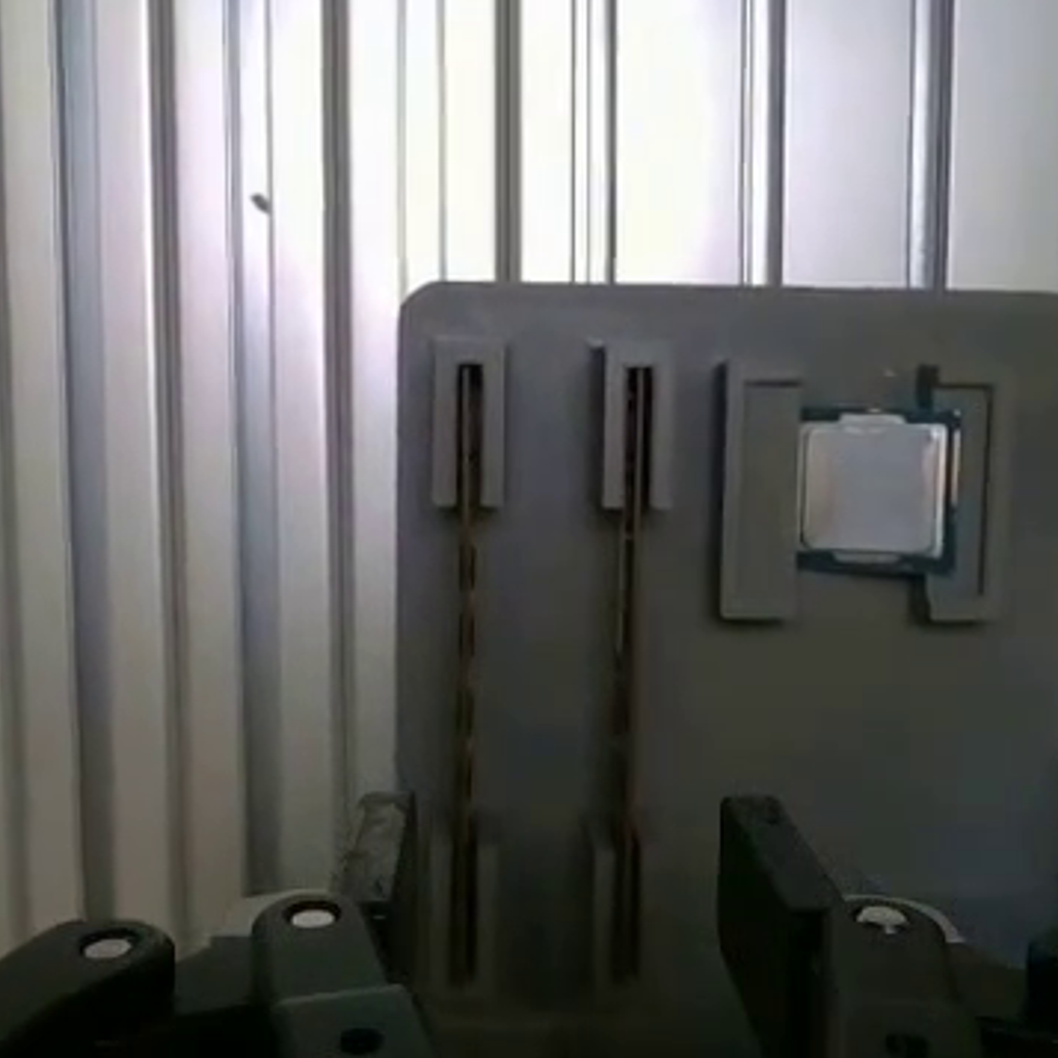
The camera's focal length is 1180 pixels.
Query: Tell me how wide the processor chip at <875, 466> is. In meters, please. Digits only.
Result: 0.033
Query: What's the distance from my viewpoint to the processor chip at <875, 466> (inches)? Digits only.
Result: 10.3
